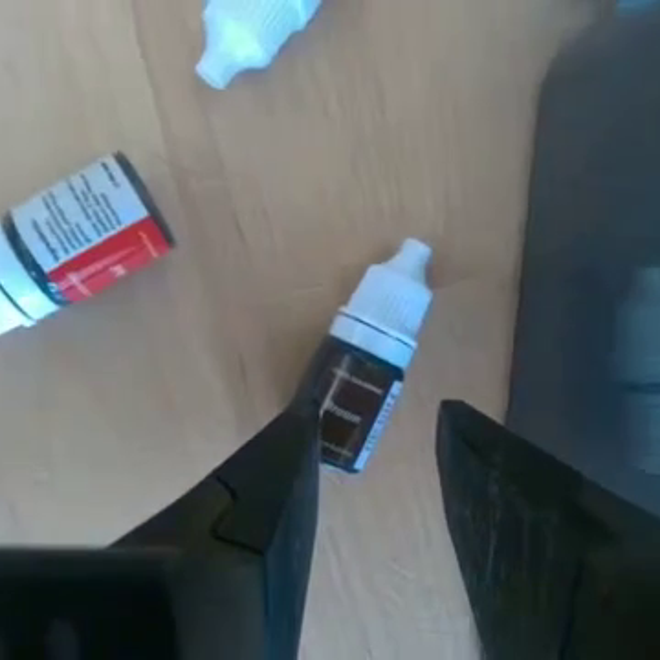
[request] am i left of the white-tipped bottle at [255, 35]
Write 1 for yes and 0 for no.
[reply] 0
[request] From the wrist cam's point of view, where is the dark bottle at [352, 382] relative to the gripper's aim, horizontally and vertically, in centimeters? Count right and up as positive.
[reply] -0.5, 0.5
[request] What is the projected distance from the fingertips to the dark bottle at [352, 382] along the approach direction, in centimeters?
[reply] 0.9
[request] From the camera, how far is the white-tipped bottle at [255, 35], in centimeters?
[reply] 10.6
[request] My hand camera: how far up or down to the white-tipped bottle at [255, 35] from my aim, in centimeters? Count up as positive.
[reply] 6.7
